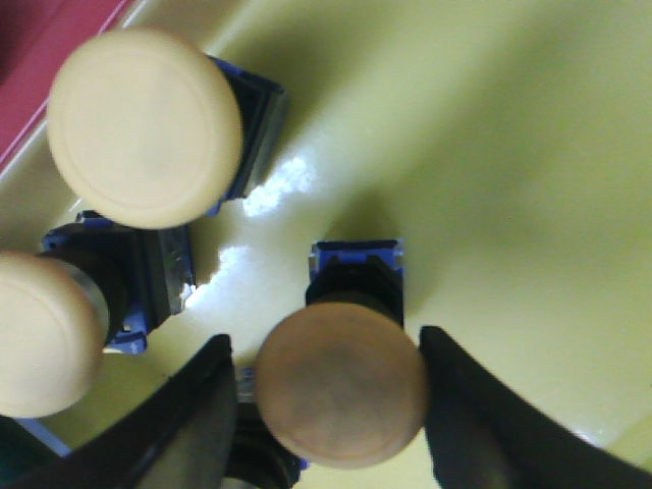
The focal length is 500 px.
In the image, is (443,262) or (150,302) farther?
(443,262)

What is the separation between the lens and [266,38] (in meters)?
0.168

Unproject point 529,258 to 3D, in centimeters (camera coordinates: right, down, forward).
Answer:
(7.3, 0.9, 17.8)

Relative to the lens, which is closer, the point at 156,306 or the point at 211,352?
the point at 211,352

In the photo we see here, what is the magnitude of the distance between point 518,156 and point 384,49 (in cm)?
5.7

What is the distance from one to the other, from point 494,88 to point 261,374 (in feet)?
0.394

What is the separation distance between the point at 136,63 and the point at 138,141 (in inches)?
0.58

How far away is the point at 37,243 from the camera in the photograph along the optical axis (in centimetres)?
18.6

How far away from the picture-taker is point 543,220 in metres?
0.174

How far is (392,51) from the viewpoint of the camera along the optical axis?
166 millimetres

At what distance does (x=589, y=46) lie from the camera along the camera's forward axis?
6.36 inches

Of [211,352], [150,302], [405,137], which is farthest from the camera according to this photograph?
[405,137]

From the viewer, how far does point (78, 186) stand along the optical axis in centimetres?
10.4

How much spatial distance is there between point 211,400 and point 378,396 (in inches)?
1.31

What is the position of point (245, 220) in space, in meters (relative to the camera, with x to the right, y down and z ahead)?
(-0.028, -0.004, 0.181)

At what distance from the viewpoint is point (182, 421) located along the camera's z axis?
0.259 feet

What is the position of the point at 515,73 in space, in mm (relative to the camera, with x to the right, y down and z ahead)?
(63, -52, 165)

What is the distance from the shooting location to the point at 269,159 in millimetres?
176

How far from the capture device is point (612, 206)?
0.172m

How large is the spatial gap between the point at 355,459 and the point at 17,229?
13.9 cm

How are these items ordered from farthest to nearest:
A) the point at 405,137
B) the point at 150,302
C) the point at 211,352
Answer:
the point at 405,137, the point at 150,302, the point at 211,352

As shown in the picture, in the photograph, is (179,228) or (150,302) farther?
(179,228)
